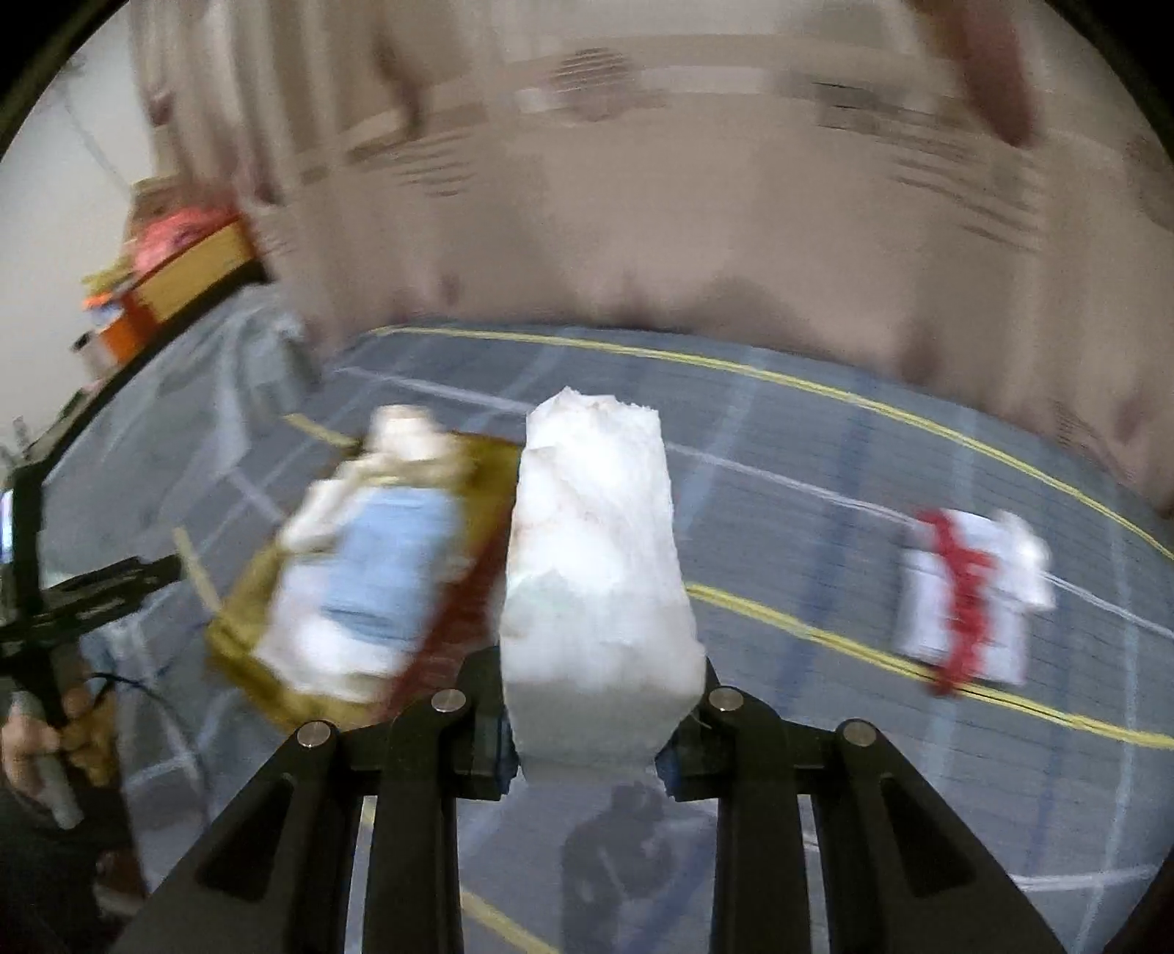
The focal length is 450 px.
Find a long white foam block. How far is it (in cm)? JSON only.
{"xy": [601, 650], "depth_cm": 6.8}
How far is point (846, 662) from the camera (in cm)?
21.0
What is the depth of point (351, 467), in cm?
29.5
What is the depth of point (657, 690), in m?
0.067
